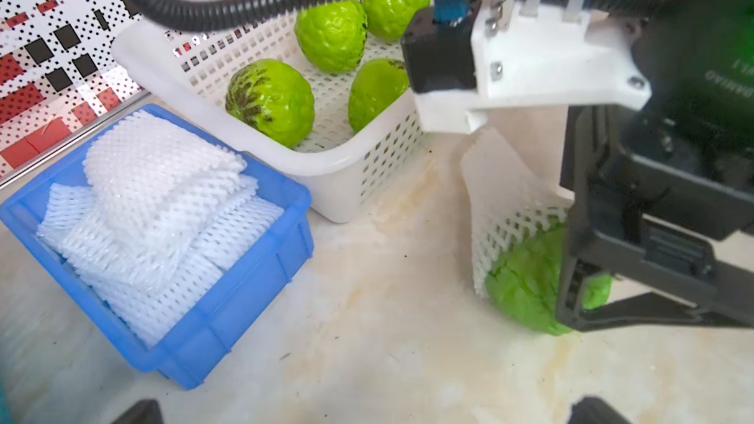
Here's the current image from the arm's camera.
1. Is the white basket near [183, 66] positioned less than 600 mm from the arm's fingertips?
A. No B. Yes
B
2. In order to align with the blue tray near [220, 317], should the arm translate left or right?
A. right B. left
B
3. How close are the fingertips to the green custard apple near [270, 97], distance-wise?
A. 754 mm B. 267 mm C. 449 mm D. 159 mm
B
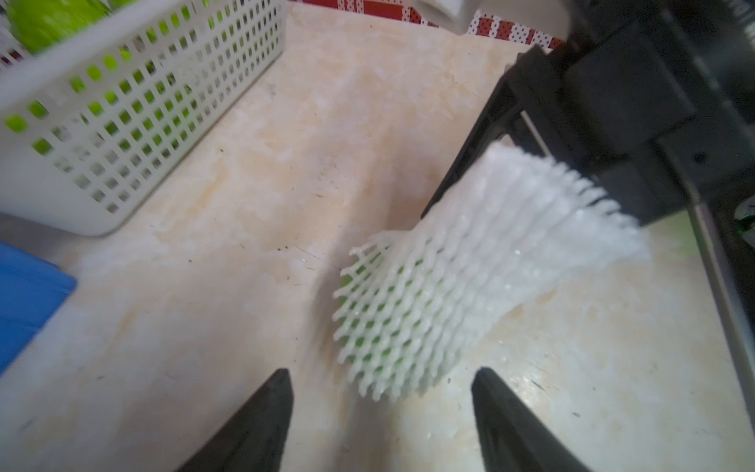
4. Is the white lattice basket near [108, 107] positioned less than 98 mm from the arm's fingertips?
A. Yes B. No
B
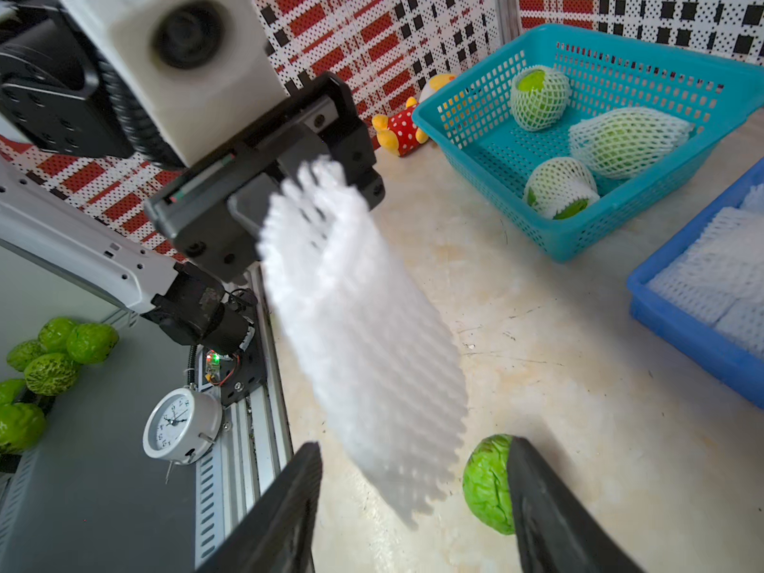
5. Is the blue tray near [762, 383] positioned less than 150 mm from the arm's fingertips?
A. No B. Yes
A
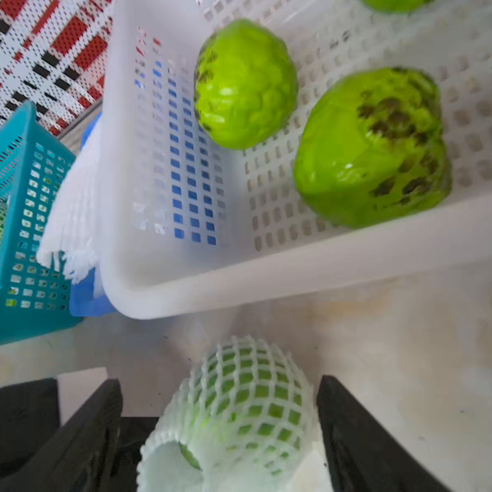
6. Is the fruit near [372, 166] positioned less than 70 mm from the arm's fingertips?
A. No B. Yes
A
